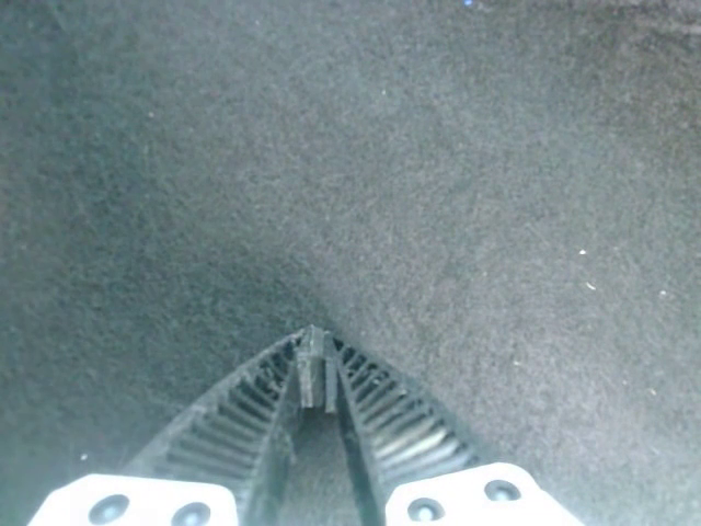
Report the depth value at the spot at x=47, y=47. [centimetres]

13.4 cm

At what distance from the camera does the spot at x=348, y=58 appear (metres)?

0.142 m

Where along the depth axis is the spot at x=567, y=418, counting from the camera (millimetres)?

139 mm

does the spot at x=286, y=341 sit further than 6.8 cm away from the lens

Yep

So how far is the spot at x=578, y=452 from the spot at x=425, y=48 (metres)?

0.123 m

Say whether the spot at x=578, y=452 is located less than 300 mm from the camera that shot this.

Yep

